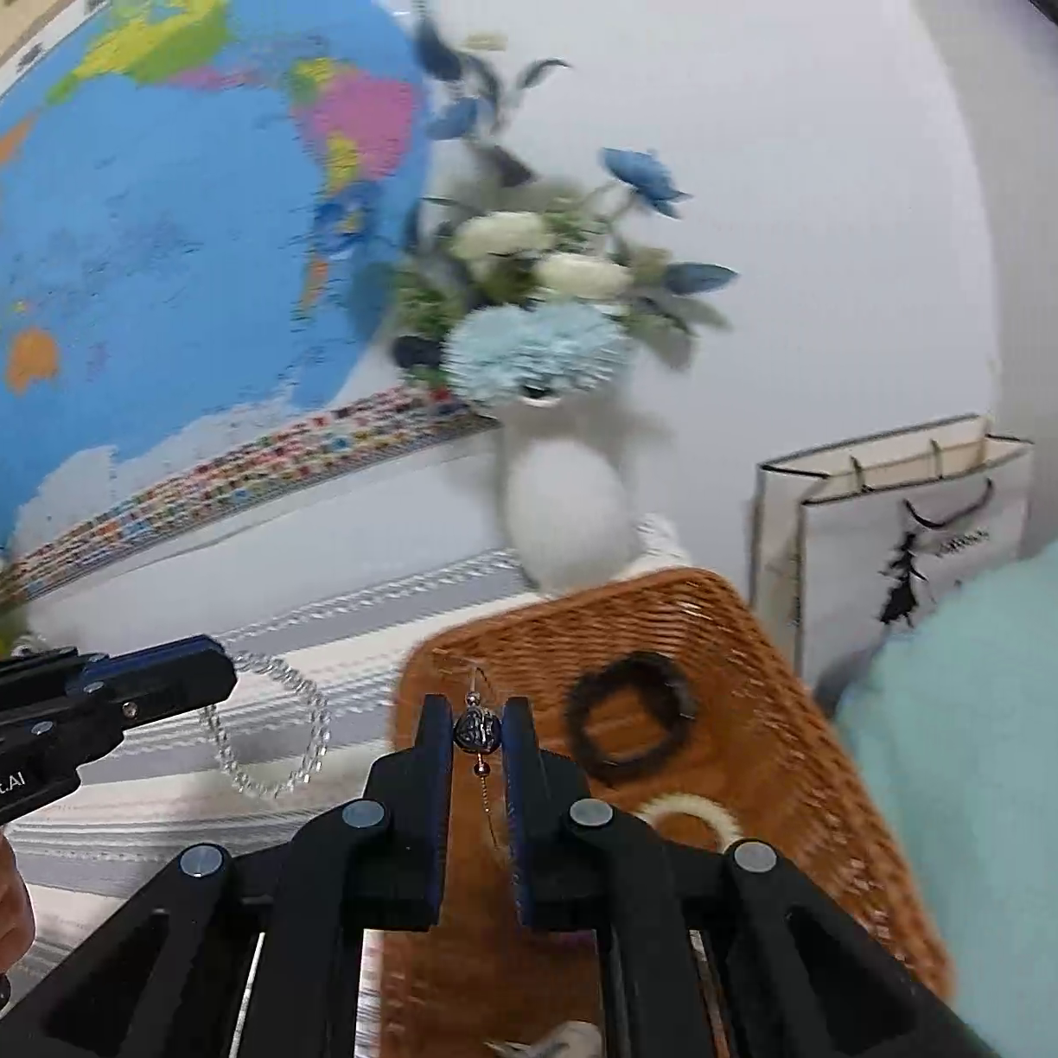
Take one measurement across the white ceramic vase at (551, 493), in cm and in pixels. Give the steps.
True size ≈ 8.7 cm
Opposite edges: (502, 504), (620, 480)
Size in the image = √((620 − 502)² + (504 − 480)²) = 120 px
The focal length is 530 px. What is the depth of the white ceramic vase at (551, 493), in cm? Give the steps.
Depth = focal length × true size / size in the image = 530 × 8.7 / 120 = 38.4 cm
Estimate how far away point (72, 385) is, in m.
0.397
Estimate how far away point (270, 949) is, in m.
0.049
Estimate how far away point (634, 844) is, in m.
0.071
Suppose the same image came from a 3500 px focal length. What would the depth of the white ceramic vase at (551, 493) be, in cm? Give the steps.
Depth = focal length × true size / size in the image = 3500 × 8.7 / 120 = 253.7 cm
